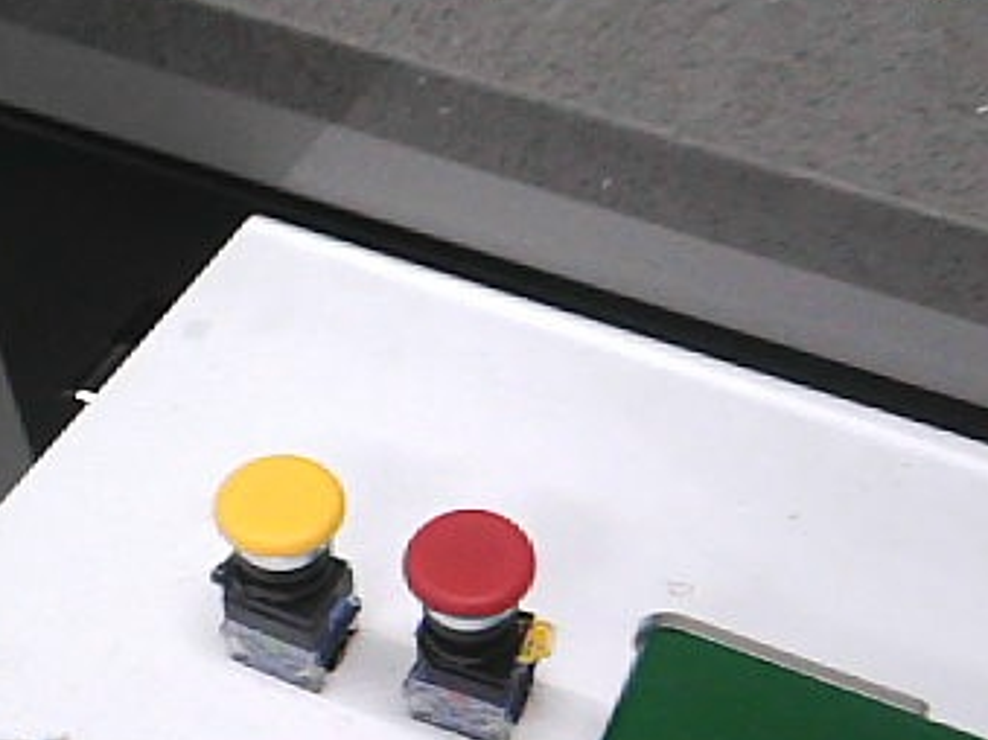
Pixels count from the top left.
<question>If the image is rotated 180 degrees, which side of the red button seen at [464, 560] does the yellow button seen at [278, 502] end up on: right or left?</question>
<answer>right</answer>
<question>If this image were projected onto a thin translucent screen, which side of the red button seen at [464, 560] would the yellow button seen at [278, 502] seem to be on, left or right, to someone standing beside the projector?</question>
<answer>left</answer>
